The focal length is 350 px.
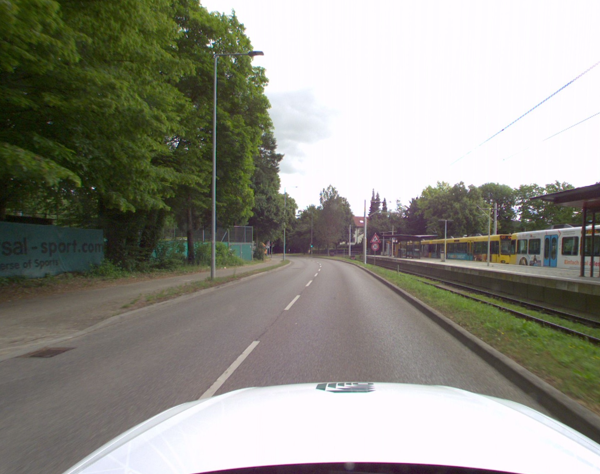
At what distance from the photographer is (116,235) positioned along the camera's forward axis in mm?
22212

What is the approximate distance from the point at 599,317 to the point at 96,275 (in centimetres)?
1858

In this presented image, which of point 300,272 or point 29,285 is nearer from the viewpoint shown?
point 29,285

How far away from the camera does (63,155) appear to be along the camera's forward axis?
25.2 feet

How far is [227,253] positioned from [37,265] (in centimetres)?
1789

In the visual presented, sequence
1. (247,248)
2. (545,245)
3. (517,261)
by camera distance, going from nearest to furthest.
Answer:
(545,245) → (517,261) → (247,248)

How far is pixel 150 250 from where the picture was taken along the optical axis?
20972 mm

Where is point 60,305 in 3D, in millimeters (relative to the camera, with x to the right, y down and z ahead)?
(-5910, 1718, 9521)

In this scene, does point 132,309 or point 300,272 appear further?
point 300,272

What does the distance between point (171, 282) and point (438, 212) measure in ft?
194

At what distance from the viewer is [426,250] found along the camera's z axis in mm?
49444

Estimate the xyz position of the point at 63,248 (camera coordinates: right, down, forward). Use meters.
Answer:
(-8.95, 0.49, 14.67)

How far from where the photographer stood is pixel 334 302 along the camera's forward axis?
399 inches

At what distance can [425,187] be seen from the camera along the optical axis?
246ft

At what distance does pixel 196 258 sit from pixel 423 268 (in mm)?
19482

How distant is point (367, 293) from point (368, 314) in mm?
4059

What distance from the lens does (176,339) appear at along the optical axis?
6.32m

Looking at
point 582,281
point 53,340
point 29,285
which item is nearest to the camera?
point 53,340

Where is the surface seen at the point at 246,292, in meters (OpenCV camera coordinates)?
(-1.90, 2.05, 13.35)

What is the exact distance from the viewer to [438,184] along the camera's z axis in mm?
74559

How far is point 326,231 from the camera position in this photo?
6942cm

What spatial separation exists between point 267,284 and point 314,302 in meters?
6.47

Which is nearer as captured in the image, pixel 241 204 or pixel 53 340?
pixel 53 340
